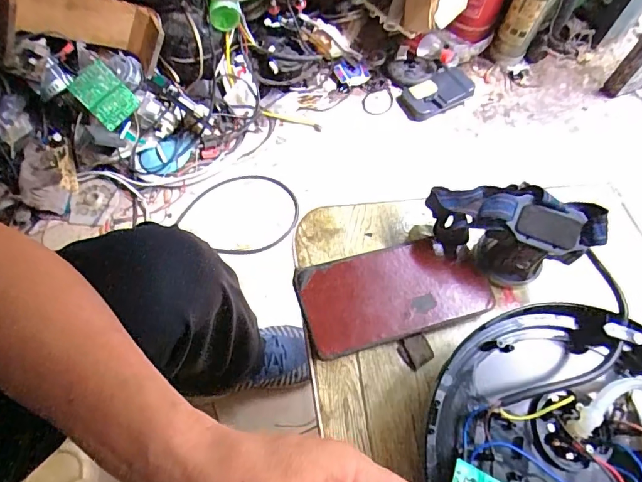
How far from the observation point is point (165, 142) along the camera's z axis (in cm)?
98.7

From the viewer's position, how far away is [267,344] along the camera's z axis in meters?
0.756

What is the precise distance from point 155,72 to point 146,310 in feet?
2.650

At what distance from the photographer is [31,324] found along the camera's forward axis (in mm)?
248

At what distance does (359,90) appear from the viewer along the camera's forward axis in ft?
3.827

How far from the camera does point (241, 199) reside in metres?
0.988

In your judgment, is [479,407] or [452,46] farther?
[452,46]

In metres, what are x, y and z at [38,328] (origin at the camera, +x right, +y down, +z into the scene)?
(-0.166, 0.051, 0.247)

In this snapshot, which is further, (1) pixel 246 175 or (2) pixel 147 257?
(1) pixel 246 175

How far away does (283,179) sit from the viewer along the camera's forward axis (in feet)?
3.401

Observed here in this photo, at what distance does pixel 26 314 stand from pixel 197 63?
2.932 ft

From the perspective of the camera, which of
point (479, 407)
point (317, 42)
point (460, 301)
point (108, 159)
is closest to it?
point (479, 407)

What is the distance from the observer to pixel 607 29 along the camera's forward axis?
1.282 meters

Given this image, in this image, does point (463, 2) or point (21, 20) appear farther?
point (463, 2)

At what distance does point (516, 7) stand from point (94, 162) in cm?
108.7

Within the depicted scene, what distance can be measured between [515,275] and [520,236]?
0.191 feet

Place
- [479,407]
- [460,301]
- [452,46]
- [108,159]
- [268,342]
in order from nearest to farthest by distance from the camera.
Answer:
[479,407] < [460,301] < [268,342] < [108,159] < [452,46]

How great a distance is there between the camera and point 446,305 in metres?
0.393

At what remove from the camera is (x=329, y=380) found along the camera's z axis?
0.366m

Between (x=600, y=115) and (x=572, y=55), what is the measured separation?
22.7cm

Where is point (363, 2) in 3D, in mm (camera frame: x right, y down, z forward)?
(98, -574, 1055)

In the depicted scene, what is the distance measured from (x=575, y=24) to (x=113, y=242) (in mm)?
1375

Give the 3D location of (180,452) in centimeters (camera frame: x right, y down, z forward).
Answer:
(-7.2, 10.7, 22.0)
